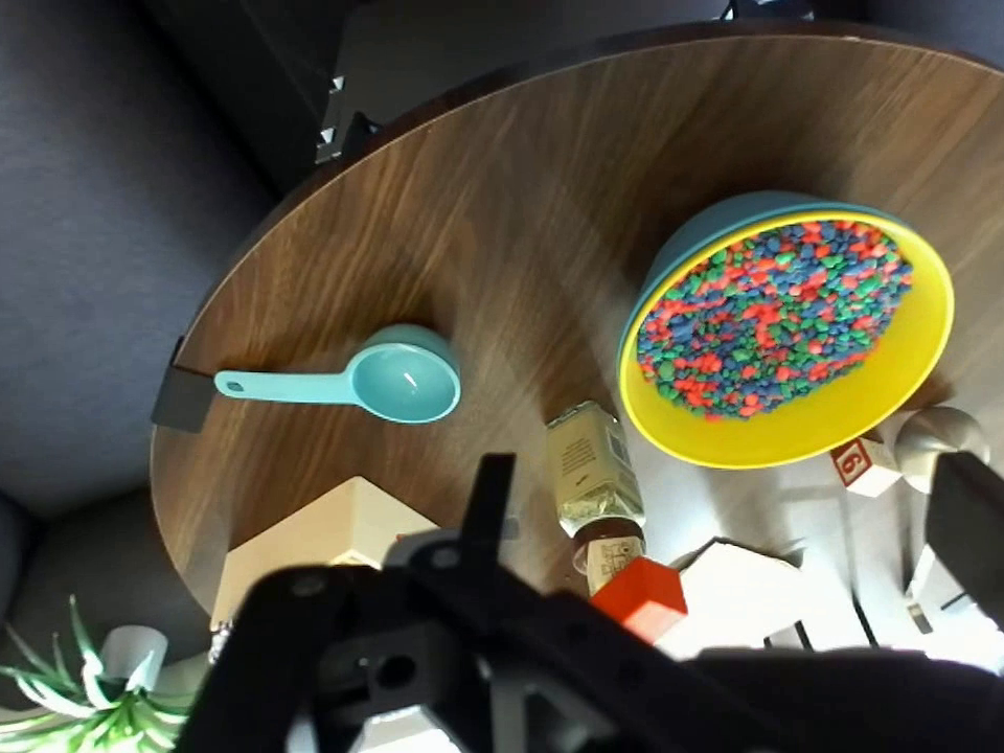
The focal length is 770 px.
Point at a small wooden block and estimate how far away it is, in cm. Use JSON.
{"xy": [865, 463], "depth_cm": 55.4}
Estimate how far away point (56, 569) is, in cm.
128.7
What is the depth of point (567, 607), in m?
0.096
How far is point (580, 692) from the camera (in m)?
0.082
